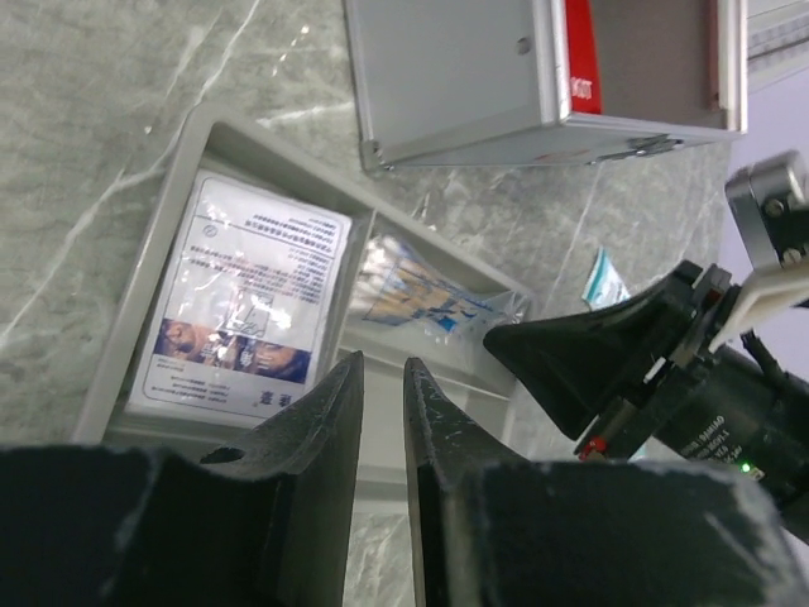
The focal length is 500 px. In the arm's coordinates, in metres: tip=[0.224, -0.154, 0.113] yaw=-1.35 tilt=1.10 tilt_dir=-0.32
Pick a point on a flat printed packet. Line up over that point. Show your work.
Flat printed packet: pixel (240, 297)
Spot straight below the gripper: (264, 347)
Gap right in the picture ≈ -0.008 m
Gap up in the picture ≈ 0.020 m
Picture right, in the arm's axes = (cos(yaw), sin(yaw)) = (cos(-1.35), sin(-1.35)) = (0.219, -0.976)
Picture up, in the arm's axes = (-sin(yaw), cos(yaw)) = (0.976, 0.219)
Move = gap right × picture right + gap up × picture up = -0.008 × (0.219, -0.976) + 0.020 × (0.976, 0.219) = (0.018, 0.012) m
Target = tip + move = (0.224, -0.154) + (0.018, 0.012) = (0.242, -0.142) m
Distance to move = √(0.018² + 0.012²) = 0.022 m
Lined up before the move (within 0.02 m)? 0.022 ≥ 0.02, so no
